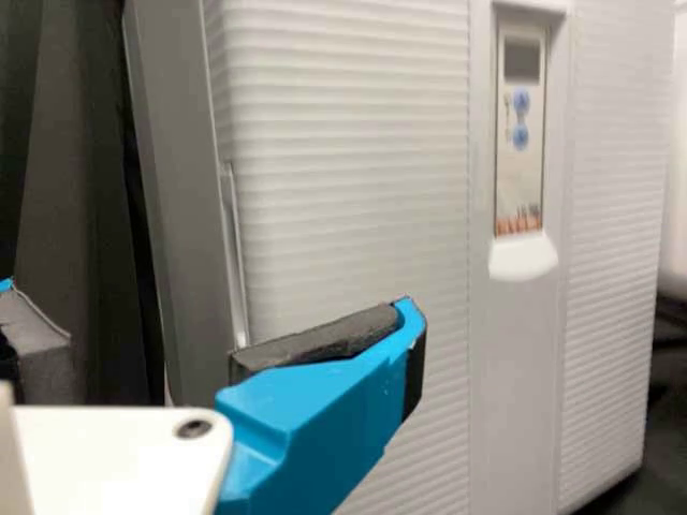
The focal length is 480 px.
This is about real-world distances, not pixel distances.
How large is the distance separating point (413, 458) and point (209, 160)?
0.194 metres

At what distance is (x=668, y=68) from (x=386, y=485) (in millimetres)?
336

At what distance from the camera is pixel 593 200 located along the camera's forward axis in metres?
0.317

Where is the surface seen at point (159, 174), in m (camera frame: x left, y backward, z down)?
(0.148, -0.397, -0.065)

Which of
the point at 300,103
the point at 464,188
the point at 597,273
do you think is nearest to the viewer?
the point at 300,103

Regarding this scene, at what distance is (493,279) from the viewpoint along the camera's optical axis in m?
0.278

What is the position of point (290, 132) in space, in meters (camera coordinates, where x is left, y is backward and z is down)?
(0.022, -0.210, -0.053)

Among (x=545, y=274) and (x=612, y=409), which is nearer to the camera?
(x=545, y=274)

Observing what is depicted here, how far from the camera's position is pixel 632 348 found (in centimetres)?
37.0

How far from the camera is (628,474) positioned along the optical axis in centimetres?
40.2

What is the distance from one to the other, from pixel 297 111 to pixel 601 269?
24.4cm

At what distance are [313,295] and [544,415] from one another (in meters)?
0.195

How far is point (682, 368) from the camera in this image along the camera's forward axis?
1.985ft

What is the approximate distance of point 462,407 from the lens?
28.1cm

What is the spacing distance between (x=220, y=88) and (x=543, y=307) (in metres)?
0.228

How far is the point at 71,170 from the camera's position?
55.6 cm

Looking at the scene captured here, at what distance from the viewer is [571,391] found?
0.336 meters

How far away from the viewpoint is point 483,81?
25.4 centimetres

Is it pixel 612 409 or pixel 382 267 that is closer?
pixel 382 267

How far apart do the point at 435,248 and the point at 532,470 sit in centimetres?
18.0

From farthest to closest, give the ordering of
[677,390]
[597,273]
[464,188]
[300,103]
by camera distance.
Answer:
[677,390], [597,273], [464,188], [300,103]

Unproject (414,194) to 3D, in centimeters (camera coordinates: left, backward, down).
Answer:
(-3.8, -24.4, -3.0)
